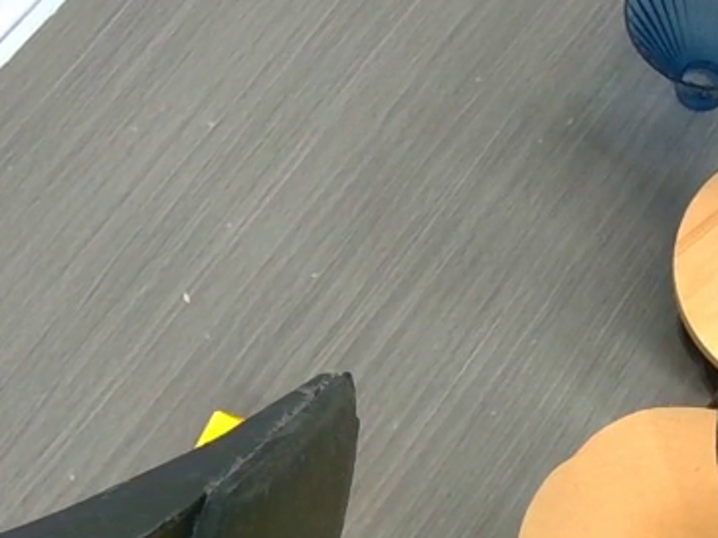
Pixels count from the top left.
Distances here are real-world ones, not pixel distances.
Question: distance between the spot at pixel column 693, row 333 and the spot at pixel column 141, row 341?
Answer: About 31.8 cm, straight-line.

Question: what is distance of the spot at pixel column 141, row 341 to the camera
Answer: 52.7 cm, roughly.

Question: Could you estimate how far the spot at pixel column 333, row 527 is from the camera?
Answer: The spot at pixel column 333, row 527 sits about 13.8 cm away.

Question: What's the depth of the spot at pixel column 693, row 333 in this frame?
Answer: Close to 35.1 cm.

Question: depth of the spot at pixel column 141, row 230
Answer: Around 55.1 cm.

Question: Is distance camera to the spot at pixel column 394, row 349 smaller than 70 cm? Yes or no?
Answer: yes

